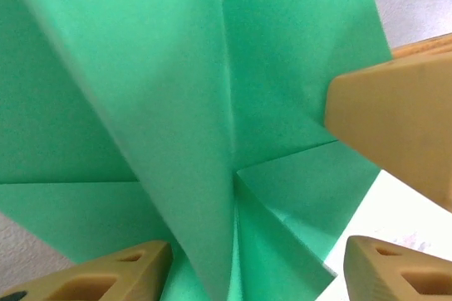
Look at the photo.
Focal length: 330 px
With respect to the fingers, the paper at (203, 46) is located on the left.
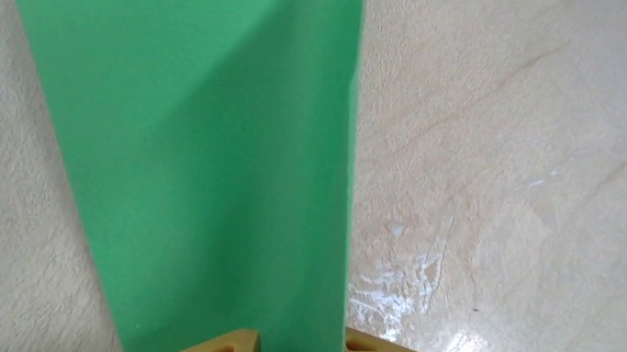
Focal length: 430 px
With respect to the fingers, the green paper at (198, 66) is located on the left.
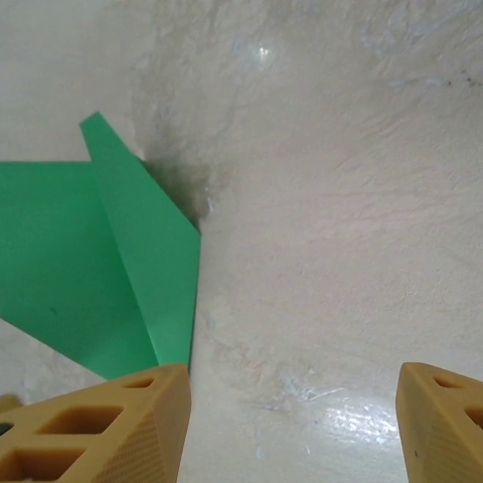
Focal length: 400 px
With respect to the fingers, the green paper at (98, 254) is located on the left.
